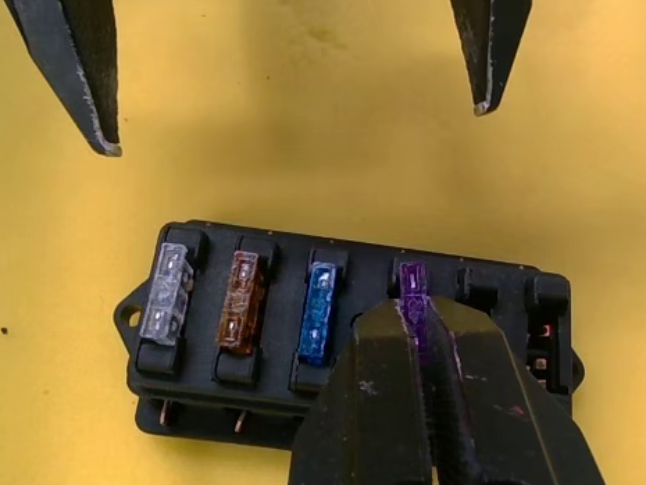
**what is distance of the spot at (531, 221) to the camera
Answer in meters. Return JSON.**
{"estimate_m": 0.150}

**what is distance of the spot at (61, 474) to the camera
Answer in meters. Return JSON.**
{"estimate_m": 0.127}

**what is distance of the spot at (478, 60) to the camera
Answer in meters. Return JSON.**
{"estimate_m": 0.109}

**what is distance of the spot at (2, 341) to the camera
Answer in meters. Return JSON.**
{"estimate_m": 0.136}

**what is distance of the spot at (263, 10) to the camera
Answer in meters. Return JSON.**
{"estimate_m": 0.176}

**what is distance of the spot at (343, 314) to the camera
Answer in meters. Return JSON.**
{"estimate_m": 0.115}

